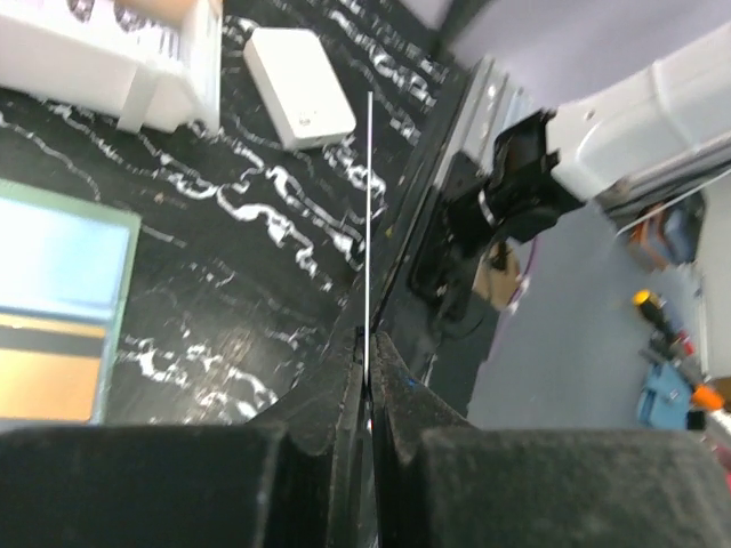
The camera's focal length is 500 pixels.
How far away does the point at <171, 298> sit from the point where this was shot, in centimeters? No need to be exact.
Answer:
33 cm
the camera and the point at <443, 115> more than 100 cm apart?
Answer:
nope
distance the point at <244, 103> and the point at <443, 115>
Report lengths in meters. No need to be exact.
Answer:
0.25 m
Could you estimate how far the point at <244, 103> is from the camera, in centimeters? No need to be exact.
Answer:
42 cm
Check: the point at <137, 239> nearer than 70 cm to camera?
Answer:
yep
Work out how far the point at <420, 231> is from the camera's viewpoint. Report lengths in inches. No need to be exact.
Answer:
19 in
